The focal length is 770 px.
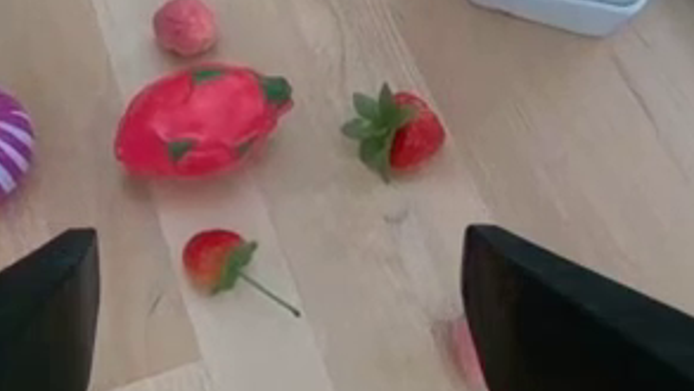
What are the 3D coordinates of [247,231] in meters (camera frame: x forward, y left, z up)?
(0.334, 0.044, -0.015)

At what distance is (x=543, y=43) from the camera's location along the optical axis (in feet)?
1.305

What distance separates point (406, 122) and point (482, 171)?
0.166ft

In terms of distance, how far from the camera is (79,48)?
0.348 meters

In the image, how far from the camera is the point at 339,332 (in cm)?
32.7

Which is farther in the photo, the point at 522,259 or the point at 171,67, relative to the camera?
the point at 171,67

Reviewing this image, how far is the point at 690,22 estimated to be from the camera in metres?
0.419

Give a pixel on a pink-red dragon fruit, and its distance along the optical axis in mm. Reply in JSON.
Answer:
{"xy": [202, 122], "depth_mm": 304}

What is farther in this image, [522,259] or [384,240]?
[384,240]

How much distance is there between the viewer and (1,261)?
1.007 feet

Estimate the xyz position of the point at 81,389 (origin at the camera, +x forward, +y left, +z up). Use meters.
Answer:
(0.093, 0.033, -0.024)

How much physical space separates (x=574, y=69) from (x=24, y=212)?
0.883ft

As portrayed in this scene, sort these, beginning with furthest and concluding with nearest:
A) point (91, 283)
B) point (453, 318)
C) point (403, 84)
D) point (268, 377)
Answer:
point (403, 84) > point (453, 318) > point (268, 377) > point (91, 283)

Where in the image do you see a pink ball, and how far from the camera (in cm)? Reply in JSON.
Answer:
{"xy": [183, 22], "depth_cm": 34.1}

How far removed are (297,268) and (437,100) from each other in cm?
10.8

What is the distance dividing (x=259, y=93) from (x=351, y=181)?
0.064m

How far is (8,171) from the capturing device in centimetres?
29.4

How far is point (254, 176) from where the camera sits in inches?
13.52

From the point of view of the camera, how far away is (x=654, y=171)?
0.383 m
